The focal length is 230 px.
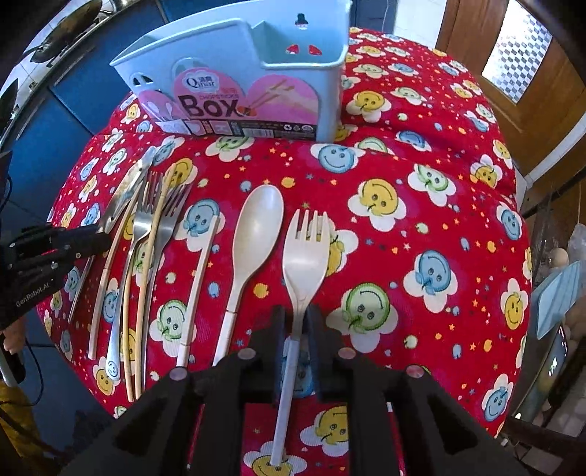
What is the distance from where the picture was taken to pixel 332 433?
101 mm

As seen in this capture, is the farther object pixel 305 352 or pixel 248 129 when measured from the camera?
pixel 248 129

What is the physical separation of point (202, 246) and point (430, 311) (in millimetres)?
152

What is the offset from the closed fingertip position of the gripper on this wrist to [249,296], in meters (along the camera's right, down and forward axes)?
(-0.027, -0.011, 0.001)

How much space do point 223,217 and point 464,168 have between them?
0.217 meters

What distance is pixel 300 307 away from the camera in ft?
0.402

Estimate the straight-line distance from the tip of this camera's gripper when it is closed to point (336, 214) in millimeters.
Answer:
67

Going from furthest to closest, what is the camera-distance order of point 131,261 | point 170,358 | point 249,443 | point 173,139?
point 173,139
point 131,261
point 170,358
point 249,443

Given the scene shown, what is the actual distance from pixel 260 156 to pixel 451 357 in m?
0.195

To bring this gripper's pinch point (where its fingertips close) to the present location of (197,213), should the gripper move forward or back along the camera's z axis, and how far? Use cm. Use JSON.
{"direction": "forward", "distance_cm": 2.1}

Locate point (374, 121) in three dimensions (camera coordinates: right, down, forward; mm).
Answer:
(74, -123, 172)

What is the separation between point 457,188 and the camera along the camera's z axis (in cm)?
13.3

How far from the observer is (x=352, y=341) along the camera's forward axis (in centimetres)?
11.7

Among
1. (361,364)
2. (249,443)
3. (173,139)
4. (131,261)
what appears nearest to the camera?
(361,364)

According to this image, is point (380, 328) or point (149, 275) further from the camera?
point (149, 275)

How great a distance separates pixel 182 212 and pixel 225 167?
4.8 cm

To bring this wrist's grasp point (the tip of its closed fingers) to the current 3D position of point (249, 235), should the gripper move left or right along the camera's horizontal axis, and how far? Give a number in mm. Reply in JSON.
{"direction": "left", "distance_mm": 27}

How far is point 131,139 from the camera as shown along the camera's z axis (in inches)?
7.63

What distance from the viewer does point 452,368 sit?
0.103 meters

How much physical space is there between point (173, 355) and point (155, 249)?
0.079 m

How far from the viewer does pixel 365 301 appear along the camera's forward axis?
0.400 feet

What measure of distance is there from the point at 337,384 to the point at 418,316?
77mm

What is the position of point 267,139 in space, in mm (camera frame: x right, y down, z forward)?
(-21, -92, 163)

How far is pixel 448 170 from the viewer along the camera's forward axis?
0.151 meters

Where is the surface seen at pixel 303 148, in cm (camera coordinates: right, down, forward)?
(0.8, -8.0, 15.6)

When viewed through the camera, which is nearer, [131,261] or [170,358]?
[170,358]

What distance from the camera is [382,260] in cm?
12.7
